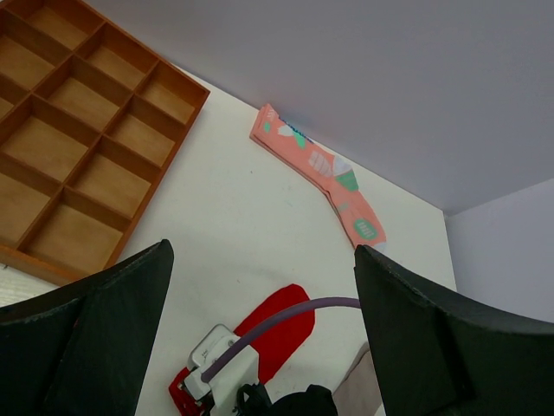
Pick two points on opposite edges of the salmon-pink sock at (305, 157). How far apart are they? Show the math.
Actual size ≈ 36.0 cm
Edge pixels: (260, 109), (385, 241)
Size in the image = √((385 − 260)² + (241 − 109)²) = 182 px
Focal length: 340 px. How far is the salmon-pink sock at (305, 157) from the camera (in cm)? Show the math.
Distance = focal length × actual size / size in the image = 340 × 36.0 / 182 = 67.3 cm
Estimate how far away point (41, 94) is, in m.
0.415
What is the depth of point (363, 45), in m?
0.518
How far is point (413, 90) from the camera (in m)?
0.587
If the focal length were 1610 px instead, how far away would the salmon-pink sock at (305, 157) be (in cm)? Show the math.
Distance = focal length × actual size / size in the image = 1610 × 36.0 / 182 = 318.5 cm
